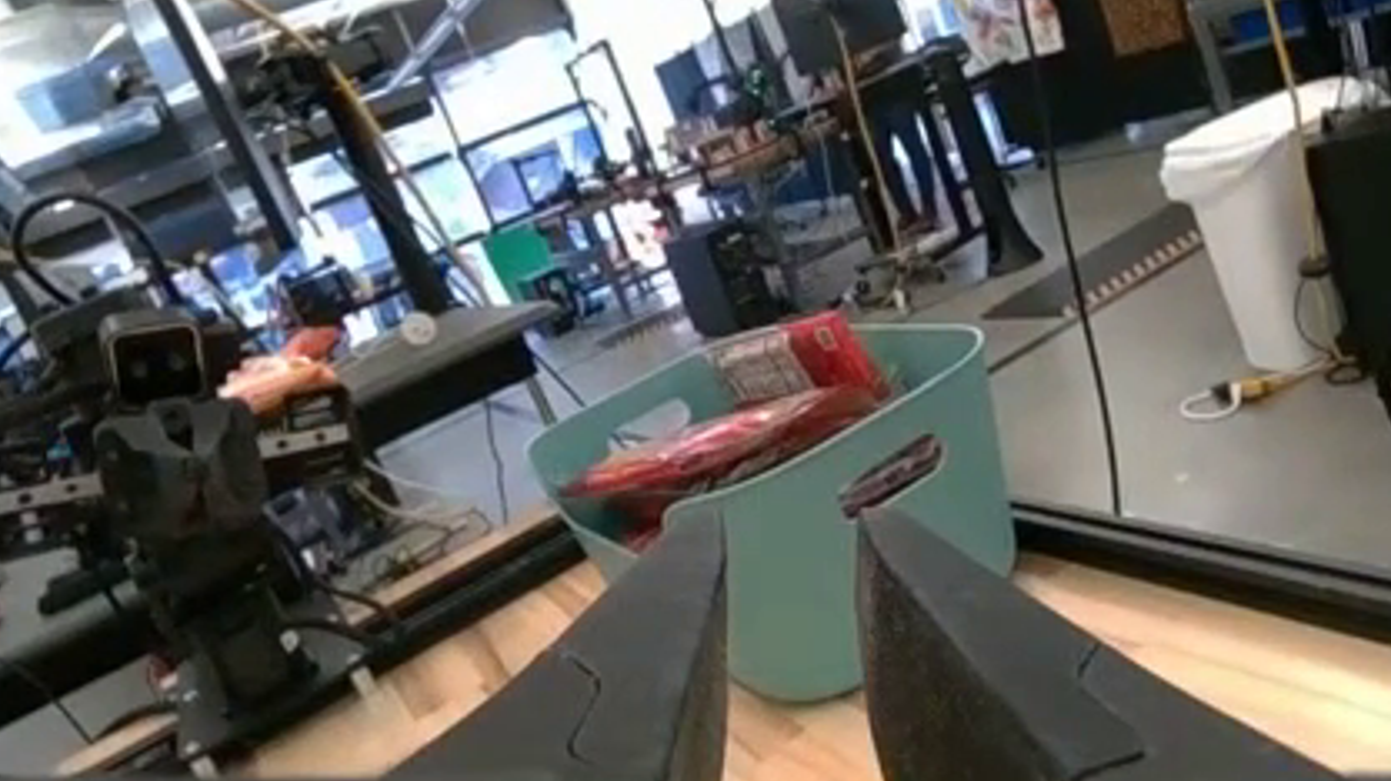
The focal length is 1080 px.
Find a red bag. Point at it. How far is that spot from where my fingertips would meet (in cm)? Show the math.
Where the fingertips would meet: pixel (807, 547), depth ≈ 10.9 cm
Red bag: pixel (732, 445), depth ≈ 56.8 cm
Forward = object depth − fingertip depth = 56.8 − 10.9 = 45.9 cm
Right of the fingertips ≈ 0.5 cm
Down from the fingertips ≈ 2.5 cm
Total distance = √(forward² + right² + down²) = √(45.9² + 0.5² + 2.5²) = 46.0 cm
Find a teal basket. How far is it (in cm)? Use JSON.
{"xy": [785, 522], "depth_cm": 46.3}
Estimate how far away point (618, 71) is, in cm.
553.5
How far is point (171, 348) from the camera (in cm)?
58.0
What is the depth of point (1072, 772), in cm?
6.0
